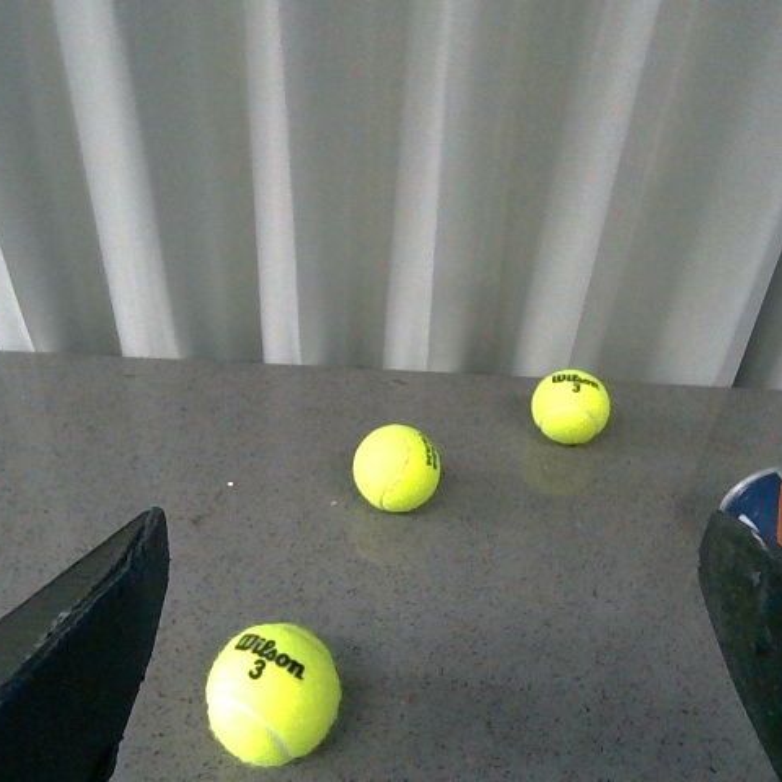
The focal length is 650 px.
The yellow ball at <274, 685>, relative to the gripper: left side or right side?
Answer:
The yellow ball at <274, 685>? left.
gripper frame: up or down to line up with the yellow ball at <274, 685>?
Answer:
Move down.
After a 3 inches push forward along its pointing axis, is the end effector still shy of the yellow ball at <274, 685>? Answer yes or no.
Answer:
Yes
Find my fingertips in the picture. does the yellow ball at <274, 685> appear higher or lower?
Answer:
The yellow ball at <274, 685> is lower in the picture.
